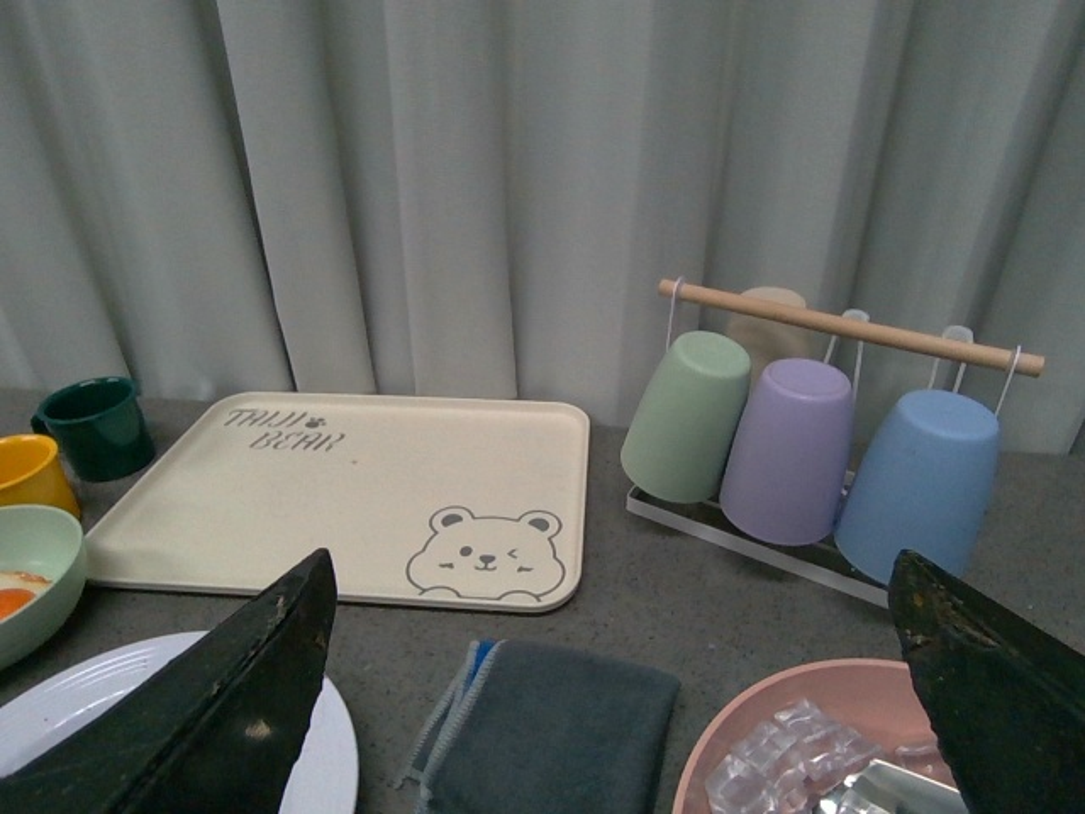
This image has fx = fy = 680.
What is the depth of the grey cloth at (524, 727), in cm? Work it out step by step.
Physical span ≈ 13.5 cm
Edges: (426, 727), (667, 727)
Apparent span = 667 − 426 = 241 px
Depth = focal length × physical span / apparent span = 680 × 13.5 / 241 = 38.1 cm
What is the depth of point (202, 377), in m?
0.71
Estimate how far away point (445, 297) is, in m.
0.62
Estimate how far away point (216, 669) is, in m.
0.07
